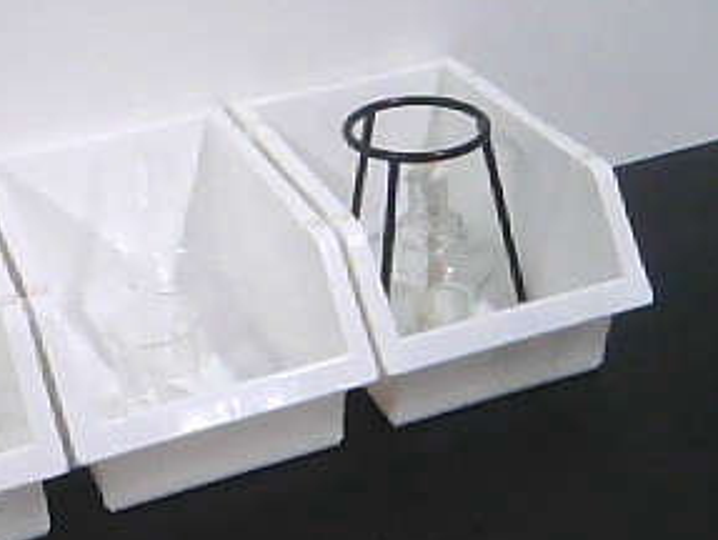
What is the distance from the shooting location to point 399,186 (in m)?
0.68

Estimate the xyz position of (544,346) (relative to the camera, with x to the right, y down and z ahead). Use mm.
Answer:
(100, 42, 673)

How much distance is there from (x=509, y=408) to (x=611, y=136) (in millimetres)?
309

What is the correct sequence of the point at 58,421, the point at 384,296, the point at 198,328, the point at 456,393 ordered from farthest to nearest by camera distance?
the point at 198,328
the point at 456,393
the point at 384,296
the point at 58,421

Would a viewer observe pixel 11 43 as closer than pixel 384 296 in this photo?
No

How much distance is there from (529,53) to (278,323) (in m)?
0.28

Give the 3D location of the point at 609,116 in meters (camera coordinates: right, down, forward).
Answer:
(0.178, -0.109, 0.903)

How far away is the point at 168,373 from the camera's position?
708mm

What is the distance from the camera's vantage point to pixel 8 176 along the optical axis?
714 millimetres

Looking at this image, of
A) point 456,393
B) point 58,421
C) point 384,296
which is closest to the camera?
point 58,421

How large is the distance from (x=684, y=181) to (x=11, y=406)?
1.715 feet

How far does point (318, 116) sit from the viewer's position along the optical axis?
2.580 feet

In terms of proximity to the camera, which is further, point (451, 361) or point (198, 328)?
point (198, 328)

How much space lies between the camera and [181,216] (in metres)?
0.78

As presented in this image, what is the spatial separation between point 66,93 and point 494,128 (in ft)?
0.84

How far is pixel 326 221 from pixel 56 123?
198 mm

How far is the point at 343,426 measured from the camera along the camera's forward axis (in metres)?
0.67

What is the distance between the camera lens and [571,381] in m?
0.70

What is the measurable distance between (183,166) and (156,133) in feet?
0.09

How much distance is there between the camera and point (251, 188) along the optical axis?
699mm

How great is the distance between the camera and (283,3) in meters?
0.76

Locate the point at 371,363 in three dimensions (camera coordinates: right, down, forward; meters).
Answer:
(0.006, 0.047, 0.611)

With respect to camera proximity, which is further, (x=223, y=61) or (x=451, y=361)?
(x=223, y=61)
